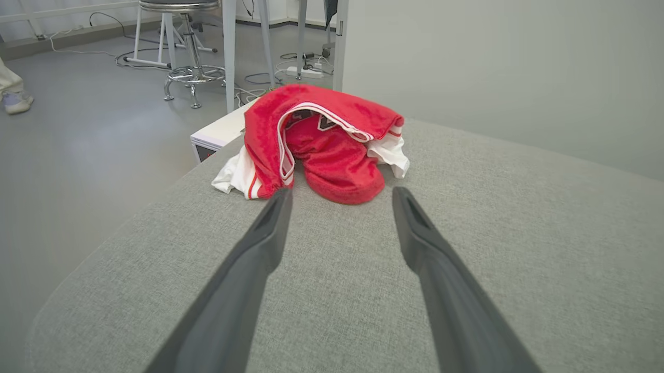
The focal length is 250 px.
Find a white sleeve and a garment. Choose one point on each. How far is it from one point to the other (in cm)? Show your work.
White sleeve: at (384, 149), depth ≈ 28.0 cm
Garment: at (314, 125), depth ≈ 27.1 cm
Offset in the image plane ≈ 8.1 cm
Depth offset = 28.0 - 27.1 = 0.9 cm
Distance = sqrt(offset in the image plane^2 + depth offset^2) = sqrt(8.1^2 + 0.9^2) = 8.1 cm
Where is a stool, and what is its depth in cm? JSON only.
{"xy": [197, 74], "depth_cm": 126.3}
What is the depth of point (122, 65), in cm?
172.5
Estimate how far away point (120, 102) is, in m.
1.29
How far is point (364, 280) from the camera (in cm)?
20.3
